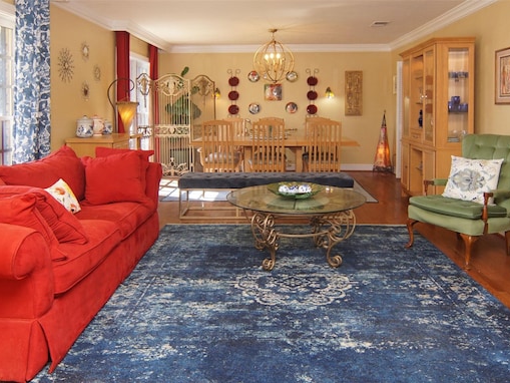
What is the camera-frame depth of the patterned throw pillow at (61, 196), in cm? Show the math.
Edge pixels: (52, 184), (80, 210)
Real size parallel to the image plane ~ 27.3 cm
Size in pixels = sqrt((80 - 52)**2 + (210 - 184)**2) = 38 px
Focal length ~ 550 px
Distance from the camera = focal length * real size / size in pixels = 550 * 27.3 / 38 = 395.1 cm
